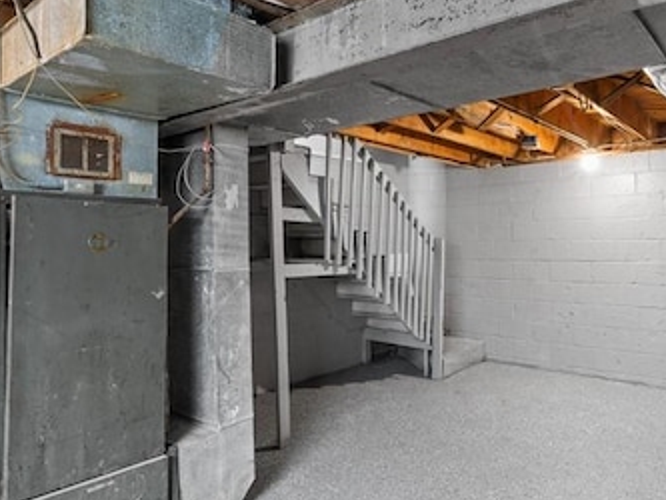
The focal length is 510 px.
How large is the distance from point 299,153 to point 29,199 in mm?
1874

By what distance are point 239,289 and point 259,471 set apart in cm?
110

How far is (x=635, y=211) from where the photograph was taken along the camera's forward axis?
4211 mm

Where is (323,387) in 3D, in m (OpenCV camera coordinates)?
(-0.06, 1.16, 4.44)

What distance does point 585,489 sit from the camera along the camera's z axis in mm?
2498

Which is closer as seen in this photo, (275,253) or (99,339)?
(99,339)

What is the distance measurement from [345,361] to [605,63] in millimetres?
4023

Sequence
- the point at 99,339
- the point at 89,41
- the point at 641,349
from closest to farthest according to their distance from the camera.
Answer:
the point at 89,41
the point at 99,339
the point at 641,349

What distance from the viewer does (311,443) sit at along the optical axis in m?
3.26

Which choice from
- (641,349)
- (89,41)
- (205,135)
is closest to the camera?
(89,41)

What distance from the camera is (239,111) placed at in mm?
2080

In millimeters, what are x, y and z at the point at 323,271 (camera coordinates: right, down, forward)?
(-50, 143, 3676)

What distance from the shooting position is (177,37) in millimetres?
1586

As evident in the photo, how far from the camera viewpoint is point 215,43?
65.6 inches

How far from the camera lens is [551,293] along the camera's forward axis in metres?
4.79

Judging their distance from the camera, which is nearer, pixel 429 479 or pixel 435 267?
pixel 429 479

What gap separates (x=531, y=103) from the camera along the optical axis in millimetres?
2993

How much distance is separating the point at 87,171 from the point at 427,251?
313 cm

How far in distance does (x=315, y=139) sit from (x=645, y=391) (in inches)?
133

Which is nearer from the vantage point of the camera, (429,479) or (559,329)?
(429,479)

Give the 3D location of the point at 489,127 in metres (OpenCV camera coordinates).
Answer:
(1.23, -0.96, 3.86)

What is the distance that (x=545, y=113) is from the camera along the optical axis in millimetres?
3189

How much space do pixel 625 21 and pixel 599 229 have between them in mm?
3723
